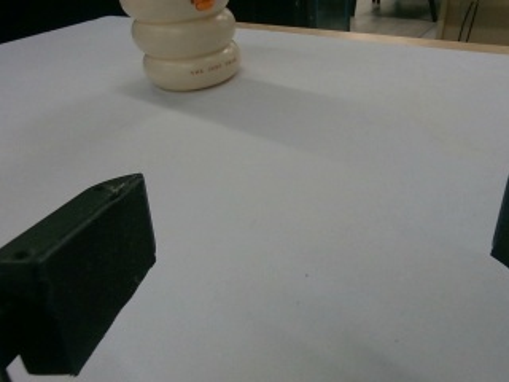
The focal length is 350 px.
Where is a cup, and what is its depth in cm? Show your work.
Pixel: (185, 42)
Edge pixels: (137, 46), (237, 46)
Size in pixels = 237 - 137 = 100 px
Real size ≈ 9.7 cm
Depth = focal length * real size / size in pixels = 350 * 9.7 / 100 = 33.9 cm
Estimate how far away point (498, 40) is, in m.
1.319
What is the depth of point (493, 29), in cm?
130.8
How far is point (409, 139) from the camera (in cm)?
25.1
